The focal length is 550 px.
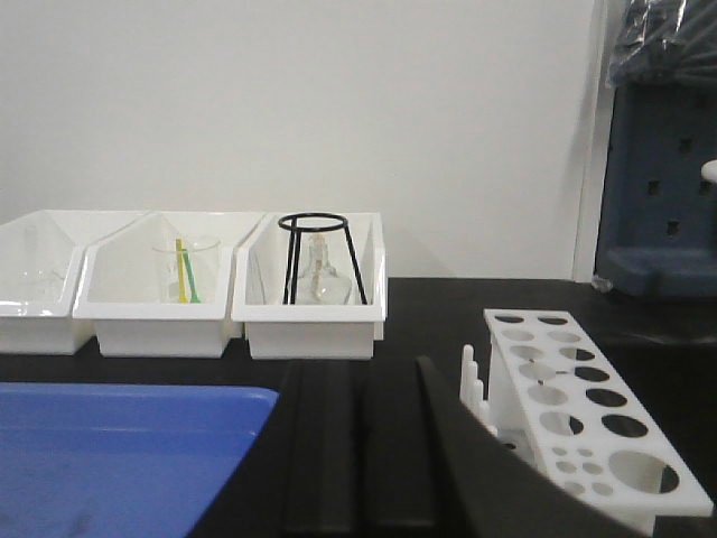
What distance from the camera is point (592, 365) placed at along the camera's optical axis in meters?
0.370

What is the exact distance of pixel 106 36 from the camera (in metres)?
0.762

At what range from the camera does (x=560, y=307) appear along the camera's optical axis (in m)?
0.723

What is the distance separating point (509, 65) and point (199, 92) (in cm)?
42.8

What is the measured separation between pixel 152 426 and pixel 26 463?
0.301 feet

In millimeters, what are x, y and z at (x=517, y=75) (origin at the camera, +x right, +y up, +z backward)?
(216, 241, -758)

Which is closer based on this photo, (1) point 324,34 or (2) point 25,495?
(2) point 25,495

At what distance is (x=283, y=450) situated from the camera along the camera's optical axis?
8.3 centimetres

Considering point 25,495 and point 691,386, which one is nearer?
point 25,495

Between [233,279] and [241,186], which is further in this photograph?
[241,186]

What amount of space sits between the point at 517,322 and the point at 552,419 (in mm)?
149

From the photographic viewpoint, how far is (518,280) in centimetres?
82.5

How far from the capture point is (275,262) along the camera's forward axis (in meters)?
0.697

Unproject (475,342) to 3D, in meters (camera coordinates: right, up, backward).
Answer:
(0.132, -0.102, -0.625)

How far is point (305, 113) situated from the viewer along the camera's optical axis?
0.781 metres

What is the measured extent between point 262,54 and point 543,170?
1.397ft

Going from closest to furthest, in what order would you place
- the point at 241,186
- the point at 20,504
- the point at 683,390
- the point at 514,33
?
1. the point at 20,504
2. the point at 683,390
3. the point at 514,33
4. the point at 241,186

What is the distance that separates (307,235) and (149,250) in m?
0.239

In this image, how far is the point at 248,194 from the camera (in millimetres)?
817

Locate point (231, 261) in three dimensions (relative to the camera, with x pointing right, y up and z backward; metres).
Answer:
(-0.132, -0.010, -0.575)

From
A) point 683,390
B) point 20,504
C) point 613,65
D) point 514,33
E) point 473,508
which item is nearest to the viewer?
point 473,508

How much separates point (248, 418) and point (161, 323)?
0.569ft

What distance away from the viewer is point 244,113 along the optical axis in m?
0.784
